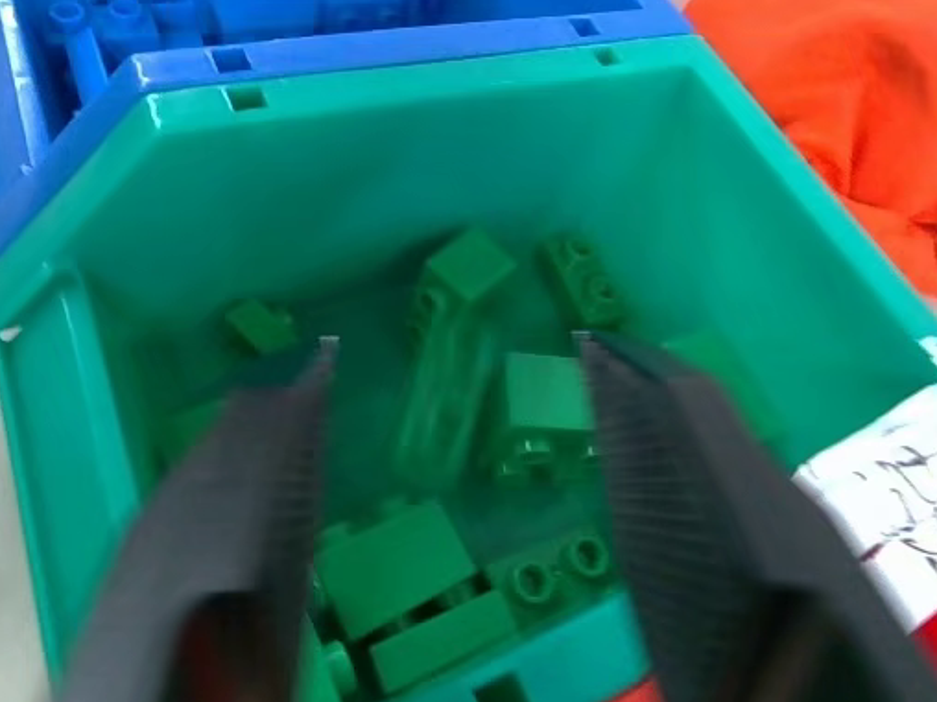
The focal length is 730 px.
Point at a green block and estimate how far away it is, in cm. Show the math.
Location: (391, 566)
Opposite edges: (325, 595), (452, 528)
Span in the image = √((452 - 325)² + (595 - 528)²) = 144 px
True span ≈ 3.1 cm
Depth = focal length · true span / span in the image = 730 · 3.1 / 144 = 15.7 cm
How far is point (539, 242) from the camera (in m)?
0.21
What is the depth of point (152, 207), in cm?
13.6
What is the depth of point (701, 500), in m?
0.06
